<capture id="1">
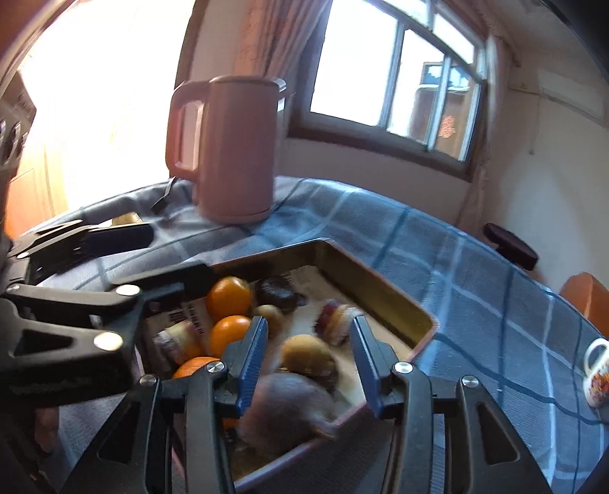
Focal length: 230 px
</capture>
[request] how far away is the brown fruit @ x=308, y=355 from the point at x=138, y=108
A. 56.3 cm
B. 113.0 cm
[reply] B
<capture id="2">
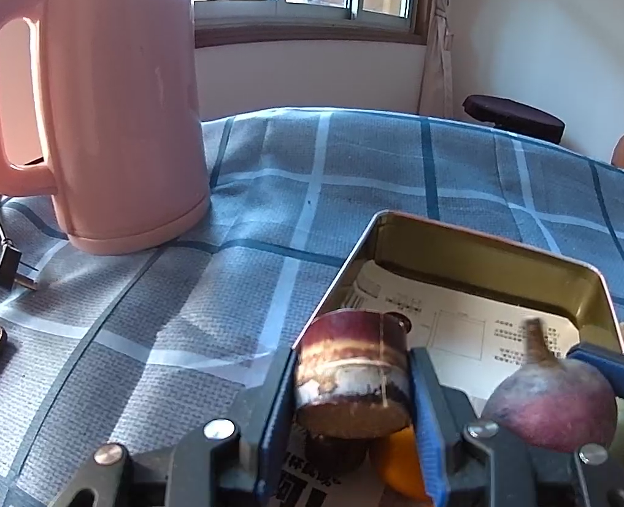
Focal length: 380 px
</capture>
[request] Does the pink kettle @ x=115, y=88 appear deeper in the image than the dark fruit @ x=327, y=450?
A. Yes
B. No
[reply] A
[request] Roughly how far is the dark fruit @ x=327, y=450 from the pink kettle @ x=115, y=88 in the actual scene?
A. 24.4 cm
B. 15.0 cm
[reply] A
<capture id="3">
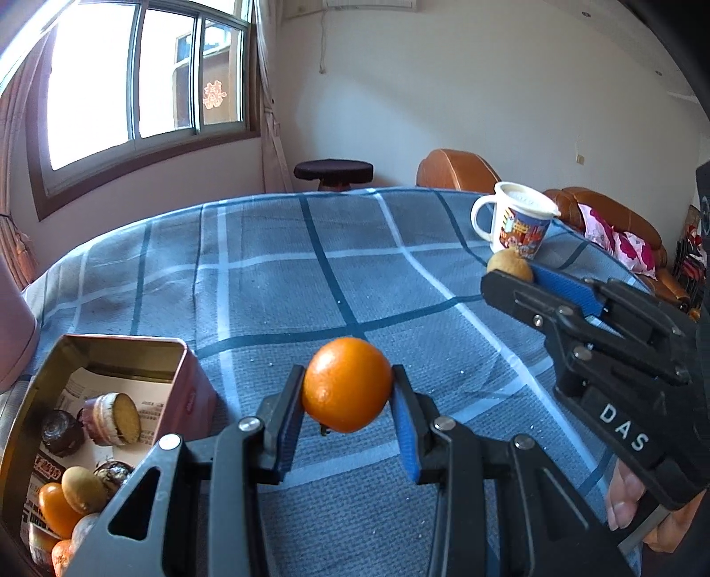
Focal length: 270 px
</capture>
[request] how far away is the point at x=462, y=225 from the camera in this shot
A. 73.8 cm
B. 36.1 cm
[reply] B
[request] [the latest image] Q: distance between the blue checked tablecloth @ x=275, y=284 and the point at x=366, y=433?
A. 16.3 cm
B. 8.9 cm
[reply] A
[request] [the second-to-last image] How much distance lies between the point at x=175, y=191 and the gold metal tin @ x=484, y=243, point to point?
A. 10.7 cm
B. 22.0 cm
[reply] B
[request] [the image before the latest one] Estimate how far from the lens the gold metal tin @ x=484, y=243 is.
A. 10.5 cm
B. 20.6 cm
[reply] B
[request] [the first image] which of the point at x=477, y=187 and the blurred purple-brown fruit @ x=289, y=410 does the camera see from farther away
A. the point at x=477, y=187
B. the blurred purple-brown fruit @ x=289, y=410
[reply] A
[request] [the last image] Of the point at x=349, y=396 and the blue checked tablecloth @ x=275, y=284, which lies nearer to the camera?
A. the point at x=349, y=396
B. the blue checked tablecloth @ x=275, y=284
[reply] A
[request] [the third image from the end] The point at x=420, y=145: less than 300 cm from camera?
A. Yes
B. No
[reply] A
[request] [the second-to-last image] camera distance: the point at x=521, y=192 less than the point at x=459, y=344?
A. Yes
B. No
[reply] B
